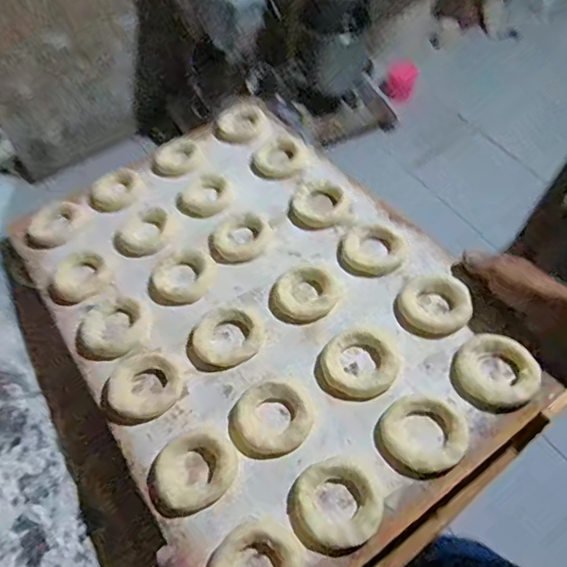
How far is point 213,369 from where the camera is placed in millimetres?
531

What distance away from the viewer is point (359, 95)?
1986mm

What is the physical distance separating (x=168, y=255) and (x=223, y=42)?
1214 millimetres

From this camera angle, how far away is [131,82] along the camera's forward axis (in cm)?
185.0

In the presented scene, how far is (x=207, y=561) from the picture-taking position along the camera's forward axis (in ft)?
1.36

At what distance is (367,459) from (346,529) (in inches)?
2.56

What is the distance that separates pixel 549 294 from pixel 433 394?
5.86 inches

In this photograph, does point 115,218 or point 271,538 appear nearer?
point 271,538

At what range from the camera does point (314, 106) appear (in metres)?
2.04

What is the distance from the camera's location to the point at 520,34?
1.97m

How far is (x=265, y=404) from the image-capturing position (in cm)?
49.7

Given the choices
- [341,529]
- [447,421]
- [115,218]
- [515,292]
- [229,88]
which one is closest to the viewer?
[341,529]

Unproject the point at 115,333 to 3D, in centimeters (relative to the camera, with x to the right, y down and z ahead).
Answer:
(-18.7, 5.6, 56.7)

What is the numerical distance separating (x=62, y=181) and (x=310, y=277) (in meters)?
1.67

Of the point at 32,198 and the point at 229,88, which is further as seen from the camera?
the point at 32,198

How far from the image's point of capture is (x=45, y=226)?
67.6 centimetres

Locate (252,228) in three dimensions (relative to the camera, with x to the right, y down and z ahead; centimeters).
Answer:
(-4.0, -7.0, 64.5)

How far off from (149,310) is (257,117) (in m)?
0.36

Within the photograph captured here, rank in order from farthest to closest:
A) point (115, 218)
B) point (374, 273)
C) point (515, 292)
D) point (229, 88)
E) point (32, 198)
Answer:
point (32, 198), point (229, 88), point (115, 218), point (374, 273), point (515, 292)

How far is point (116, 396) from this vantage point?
20.02 inches

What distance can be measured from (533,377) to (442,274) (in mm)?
140

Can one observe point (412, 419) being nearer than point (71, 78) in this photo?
Yes

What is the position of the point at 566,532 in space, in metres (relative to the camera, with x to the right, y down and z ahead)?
(0.420, 0.369, 0.757)
